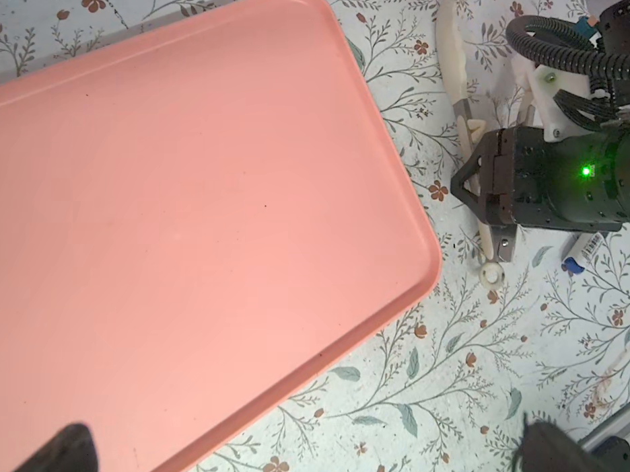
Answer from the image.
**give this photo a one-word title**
workspace

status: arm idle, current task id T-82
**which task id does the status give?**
task id T-82

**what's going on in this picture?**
a large empty pink tray sits on a floral-patterned surface, with a black robot gripper and a few other items off to the right.

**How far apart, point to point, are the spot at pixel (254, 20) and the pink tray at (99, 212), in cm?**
about 18.3 cm

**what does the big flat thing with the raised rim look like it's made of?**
it looks like it's made of smooth plastic, though it could be coated metal.

